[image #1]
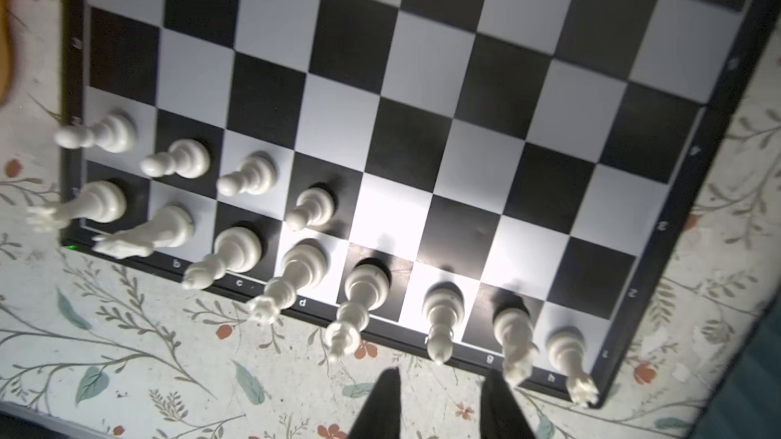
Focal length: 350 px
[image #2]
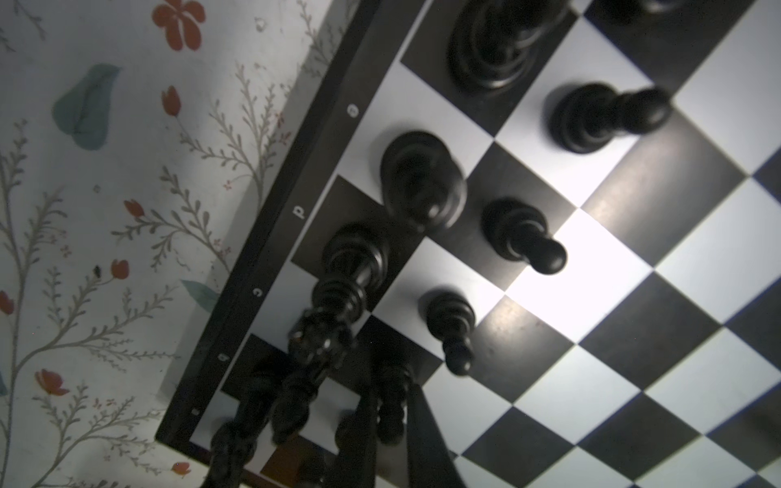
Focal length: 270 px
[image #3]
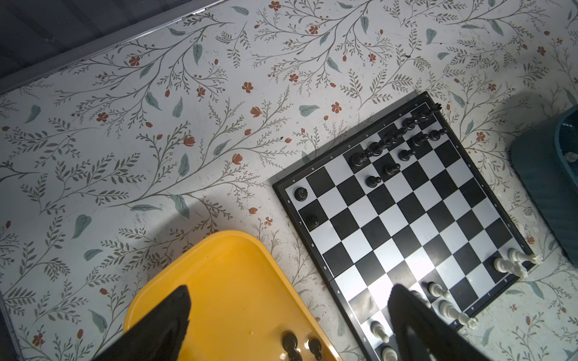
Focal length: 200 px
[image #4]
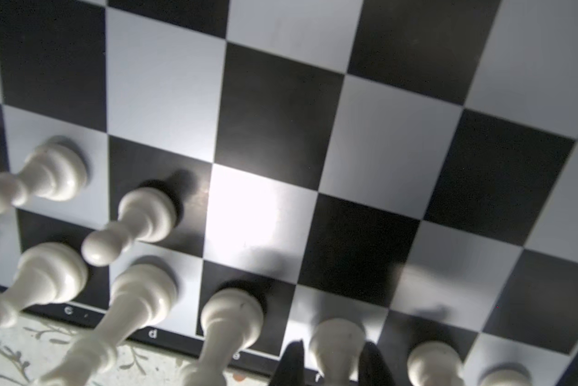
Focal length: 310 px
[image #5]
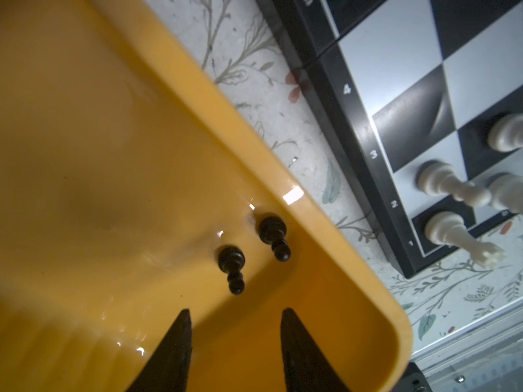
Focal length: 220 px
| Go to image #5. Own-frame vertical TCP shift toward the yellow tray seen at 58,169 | Up. |
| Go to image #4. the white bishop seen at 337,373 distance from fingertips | 0.004 m. |
